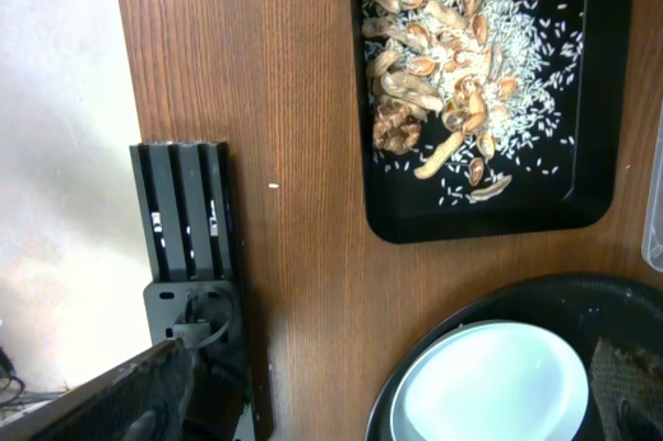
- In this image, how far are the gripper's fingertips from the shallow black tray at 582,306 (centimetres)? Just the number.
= 33.4
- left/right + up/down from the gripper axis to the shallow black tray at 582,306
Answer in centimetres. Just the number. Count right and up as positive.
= 17.1, -17.0
